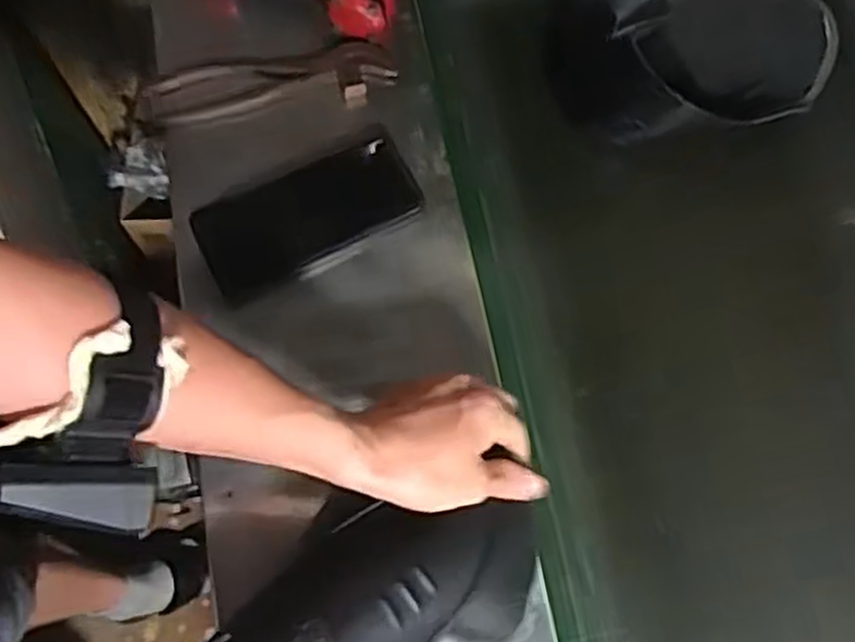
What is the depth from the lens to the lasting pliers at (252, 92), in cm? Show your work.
Edge pixels: (138, 108), (390, 54)
Actual size parallel to the image plane ≈ 21.0 cm
Size in pixels = √((390 − 138)² + (108 − 54)²) = 258 px
Focal length ≈ 820 px
Depth = focal length × actual size ÷ size in pixels = 820 × 21.0 ÷ 258 = 66.7 cm
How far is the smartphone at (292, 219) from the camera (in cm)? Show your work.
Edge pixels: (206, 264), (411, 171)
Actual size parallel to the image plane ≈ 17.3 cm
Size in pixels = √((411 − 206)² + (264 − 171)²) = 225 px
Depth = focal length × actual size ÷ size in pixels = 820 × 17.3 ÷ 225 = 63.0 cm
